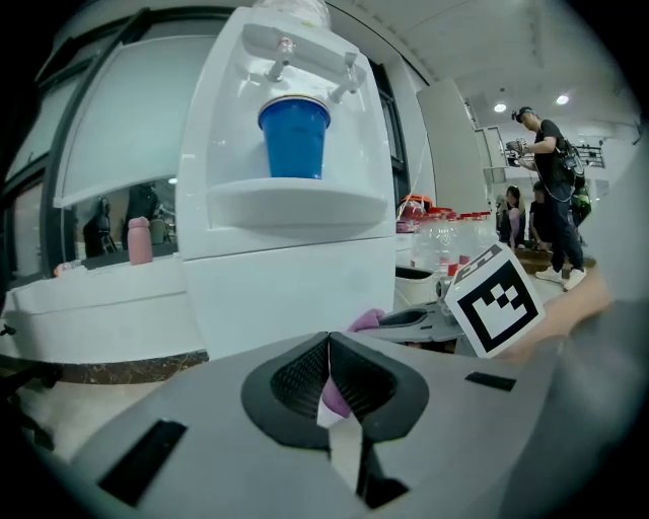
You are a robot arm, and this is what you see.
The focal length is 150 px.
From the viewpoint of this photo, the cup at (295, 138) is 0.110 m away.
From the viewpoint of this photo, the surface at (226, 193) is 0.104 m away.
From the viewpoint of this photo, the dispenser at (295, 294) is 0.157 m away.
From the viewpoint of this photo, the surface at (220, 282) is 0.117 m away.
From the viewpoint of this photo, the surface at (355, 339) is 0.094 m away.
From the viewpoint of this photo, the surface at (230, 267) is 0.121 m away.
